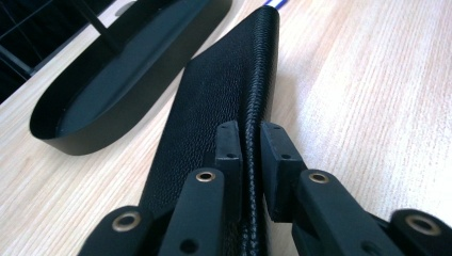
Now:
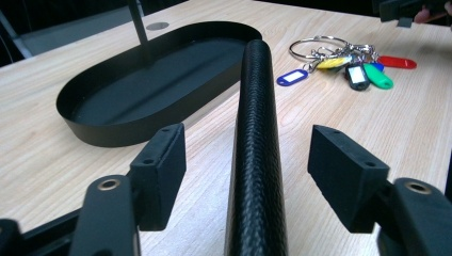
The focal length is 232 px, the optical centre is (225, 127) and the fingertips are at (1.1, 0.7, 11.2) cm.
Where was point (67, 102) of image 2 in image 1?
[44, 121]
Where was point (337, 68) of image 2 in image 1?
out of view
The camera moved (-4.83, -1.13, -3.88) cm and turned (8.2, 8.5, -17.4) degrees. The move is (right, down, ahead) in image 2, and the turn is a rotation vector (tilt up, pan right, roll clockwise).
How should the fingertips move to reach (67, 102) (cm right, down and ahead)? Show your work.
Same point in image 1: (44, 121)
Lens distortion: small
With the camera's turn undone = (44, 121) rotated by (-8.2, -8.5, 17.4) degrees = (-9, 89)
Shift in x = -9 − 67 = -76 px
Pixels from centre = -9 − 225 = -234 px
Depth = (focal length × move right − pixels from centre × move ahead) ÷ shift = (232 × (-4.83) − (-234) × (-3.88)) ÷ (-76) = (-1120.56 − 907.92) ÷ (-76) = -2028.48 ÷ (-76) = 26.7 cm
Right of the camera = (x − centre x) × depth ÷ focal length = (67 − 225) × 26.7 ÷ 232 = -18.2 cm
Down from the camera = (y − centre y) × depth ÷ focal length = (102 − 127) × 26.7 ÷ 232 = -2.9 cm
Offset = (right, down, depth) − fingertips = (-18.2, -2.9, 26.7) − (1.1, 0.7, 11.2) = (-19.3, -3.6, 15.5) cm
If I closed now, would that point be between the fingertips? no
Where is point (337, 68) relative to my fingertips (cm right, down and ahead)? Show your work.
Same point in image 1: out of view, so can't triangulate
Depth ≈ 31.6 cm
Right of the camera ≈ 15.5 cm
Down from the camera ≈ -8.1 cm
Offset = (right, down, depth) − fingertips = (15.5, -8.1, 31.6) − (1.1, 0.7, 11.2) = (14.4, -8.8, 20.4) cm
If I closed now, would that point be between the fingertips? no
